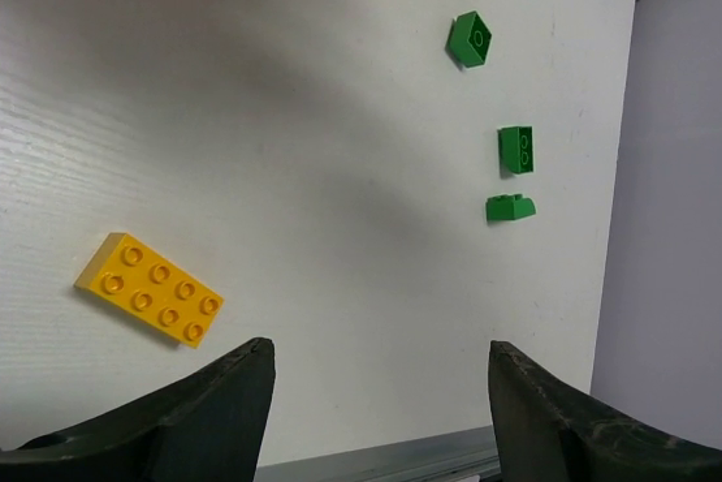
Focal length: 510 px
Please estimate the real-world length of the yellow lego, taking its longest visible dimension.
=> 2.6 inches
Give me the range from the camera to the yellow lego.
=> 9.5 inches
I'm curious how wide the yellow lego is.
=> 1.2 inches
